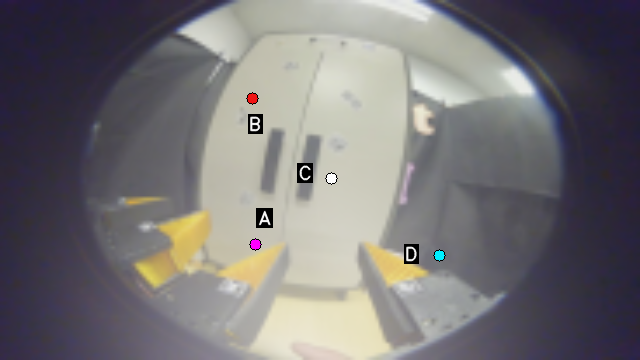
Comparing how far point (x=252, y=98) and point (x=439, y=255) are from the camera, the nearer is point (x=252, y=98).
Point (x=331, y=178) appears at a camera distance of 0.308 m.
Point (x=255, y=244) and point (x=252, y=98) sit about 0.372 m from each other.
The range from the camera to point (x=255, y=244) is 0.319 m.
